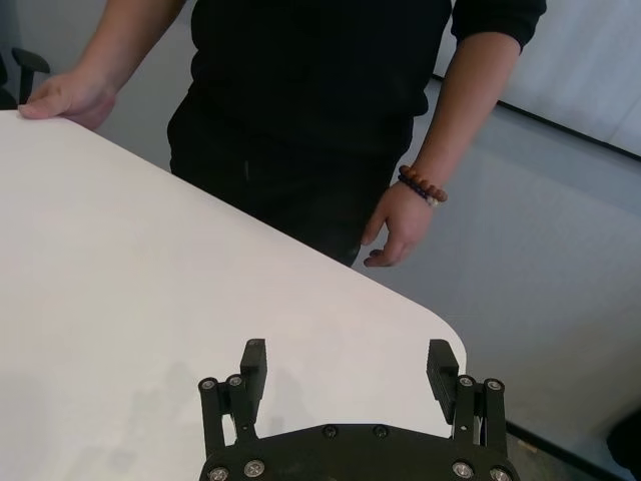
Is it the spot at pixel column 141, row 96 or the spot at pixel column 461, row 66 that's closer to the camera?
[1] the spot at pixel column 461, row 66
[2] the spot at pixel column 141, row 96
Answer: [1]
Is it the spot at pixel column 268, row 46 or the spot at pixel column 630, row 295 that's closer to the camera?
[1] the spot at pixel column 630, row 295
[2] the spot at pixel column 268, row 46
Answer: [2]
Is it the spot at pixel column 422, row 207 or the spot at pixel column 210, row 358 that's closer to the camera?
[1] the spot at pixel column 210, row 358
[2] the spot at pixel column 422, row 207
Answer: [1]
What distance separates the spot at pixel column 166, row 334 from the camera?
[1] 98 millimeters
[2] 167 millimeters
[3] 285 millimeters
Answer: [3]
